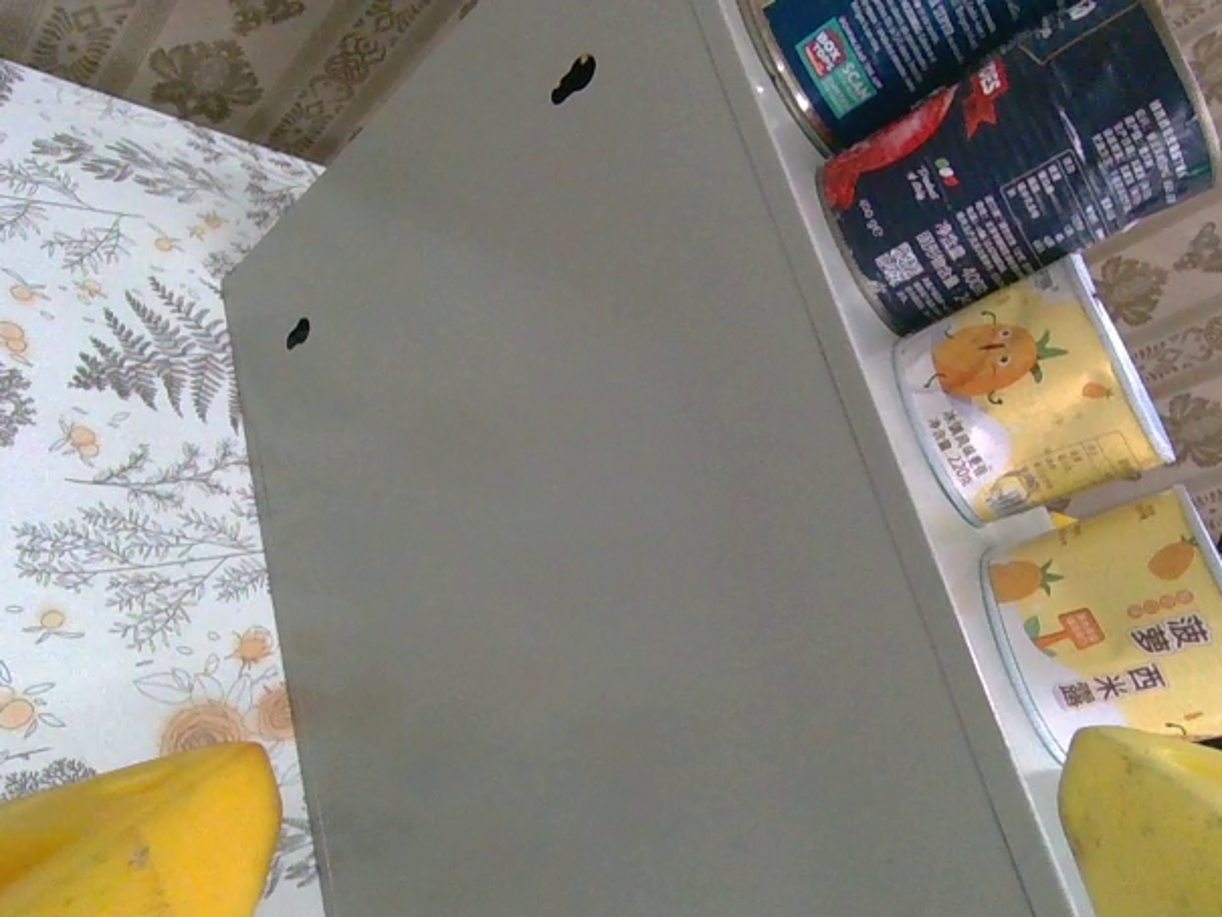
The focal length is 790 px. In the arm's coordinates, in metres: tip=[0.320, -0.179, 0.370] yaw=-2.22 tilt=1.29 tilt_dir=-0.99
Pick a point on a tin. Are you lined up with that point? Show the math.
Tin: pixel (1079, 132)
Going straight down, the gripper lands: left of the picture
Error right in the picture ≈ 0.099 m
Error up in the picture ≈ 0.196 m
Picture right, in the arm's axes = (cos(yaw), sin(yaw)) = (cos(-2.22), sin(-2.22)) = (-0.605, -0.797)
Picture up, in the arm's axes = (-sin(yaw), cos(yaw)) = (0.797, -0.605)
Move = error right × picture right + error up × picture up = 0.099 × (-0.605, -0.797) + 0.196 × (0.797, -0.605) = (0.096, -0.197) m
New position = tip + move = (0.320, -0.179) + (0.096, -0.197) = (0.416, -0.376) m
Length of the move = √(0.096² + (-0.197)²) = 0.219 m
Lined up (within 0.02 m)? 0.219 ≥ 0.02, so no
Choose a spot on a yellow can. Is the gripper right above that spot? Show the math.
Yellow can: pixel (1025, 398)
Going straight down, the gripper lands: left of the picture
Error right in the picture ≈ 0.133 m
Error up in the picture ≈ 0.140 m
Picture right, in the arm's axes = (cos(yaw), sin(yaw)) = (cos(-2.22), sin(-2.22)) = (-0.605, -0.797)
Picture up, in the arm's axes = (-sin(yaw), cos(yaw)) = (0.797, -0.605)
Move = error right × picture right + error up × picture up = 0.133 × (-0.605, -0.797) + 0.140 × (0.797, -0.605) = (0.031, -0.191) m
New position = tip + move = (0.320, -0.179) + (0.031, -0.191) = (0.351, -0.370) m
Length of the move = √(0.031² + (-0.191)²) = 0.193 m
Lined up (within 0.02 m)? 0.193 ≥ 0.02, so no
